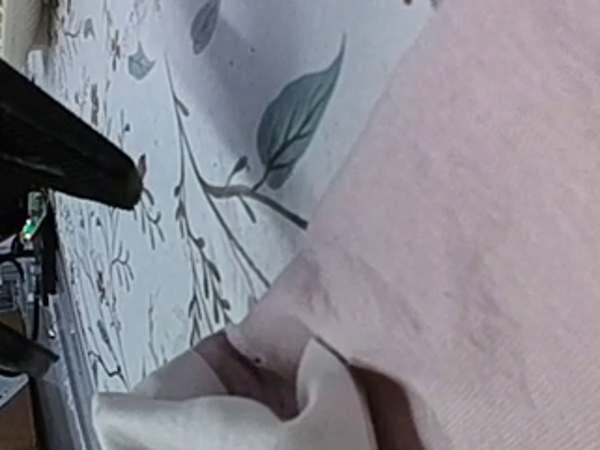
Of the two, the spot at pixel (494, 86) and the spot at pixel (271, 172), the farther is the spot at pixel (271, 172).
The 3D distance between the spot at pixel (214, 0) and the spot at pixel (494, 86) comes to 8.4 centimetres.
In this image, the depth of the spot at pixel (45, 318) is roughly 50.8 centimetres.
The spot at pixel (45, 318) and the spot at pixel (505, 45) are 51.5 centimetres apart.
